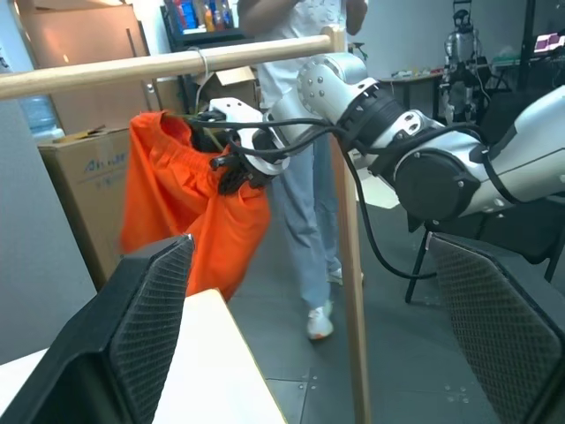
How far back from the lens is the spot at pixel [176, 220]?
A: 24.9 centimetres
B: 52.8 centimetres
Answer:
B
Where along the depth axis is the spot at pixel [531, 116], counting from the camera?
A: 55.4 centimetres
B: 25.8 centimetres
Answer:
B
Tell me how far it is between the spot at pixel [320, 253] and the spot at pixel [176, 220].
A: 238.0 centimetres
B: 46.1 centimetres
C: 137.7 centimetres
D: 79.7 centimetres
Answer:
D
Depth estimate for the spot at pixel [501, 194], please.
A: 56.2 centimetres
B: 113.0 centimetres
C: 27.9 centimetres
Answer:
C
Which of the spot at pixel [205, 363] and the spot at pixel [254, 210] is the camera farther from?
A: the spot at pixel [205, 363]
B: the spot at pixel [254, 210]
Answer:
B
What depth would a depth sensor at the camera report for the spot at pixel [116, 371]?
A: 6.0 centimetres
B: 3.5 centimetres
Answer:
A
